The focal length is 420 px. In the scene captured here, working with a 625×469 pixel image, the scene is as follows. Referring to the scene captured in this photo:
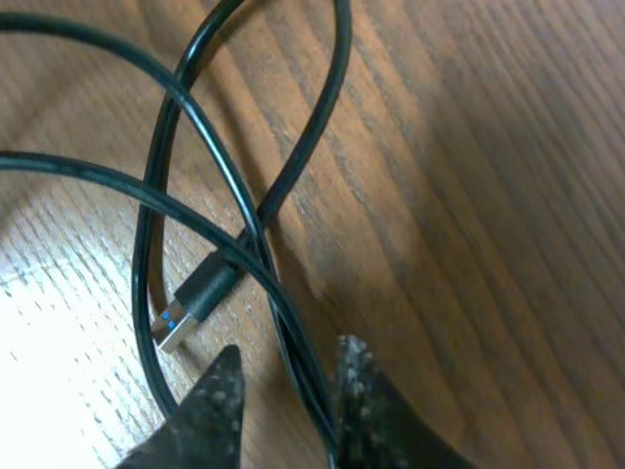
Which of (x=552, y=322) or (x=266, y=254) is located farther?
(x=552, y=322)

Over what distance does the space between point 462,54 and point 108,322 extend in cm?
14.6

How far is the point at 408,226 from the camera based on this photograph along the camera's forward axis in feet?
0.464

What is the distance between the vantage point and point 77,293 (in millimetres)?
121

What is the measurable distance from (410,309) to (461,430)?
43 millimetres

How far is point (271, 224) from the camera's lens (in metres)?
0.133

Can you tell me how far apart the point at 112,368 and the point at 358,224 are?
3.46 inches

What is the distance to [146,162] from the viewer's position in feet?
0.417

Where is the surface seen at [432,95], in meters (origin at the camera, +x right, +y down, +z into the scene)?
(0.040, -0.047, 0.145)

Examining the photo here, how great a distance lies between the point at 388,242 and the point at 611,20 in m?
0.117

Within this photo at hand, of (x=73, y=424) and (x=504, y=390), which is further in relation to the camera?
(x=504, y=390)

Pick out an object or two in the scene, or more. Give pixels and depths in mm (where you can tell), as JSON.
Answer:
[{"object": "black plug", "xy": [190, 310], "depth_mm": 116}, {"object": "black cable", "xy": [251, 250]}]

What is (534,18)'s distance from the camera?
0.506ft

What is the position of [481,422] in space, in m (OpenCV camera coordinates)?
(0.055, 0.062, 0.143)

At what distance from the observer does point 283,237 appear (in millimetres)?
134

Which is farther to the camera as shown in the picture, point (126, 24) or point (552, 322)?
point (552, 322)

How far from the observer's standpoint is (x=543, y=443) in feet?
0.480

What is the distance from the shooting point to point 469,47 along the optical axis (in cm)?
14.9
